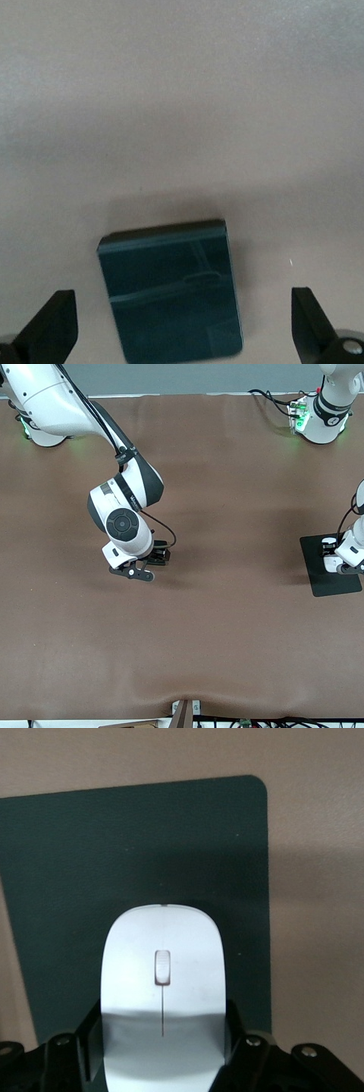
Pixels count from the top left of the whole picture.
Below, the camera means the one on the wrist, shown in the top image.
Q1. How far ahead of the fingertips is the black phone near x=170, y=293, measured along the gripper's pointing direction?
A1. Roughly 35 mm

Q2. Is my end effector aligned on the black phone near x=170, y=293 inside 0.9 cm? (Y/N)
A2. N

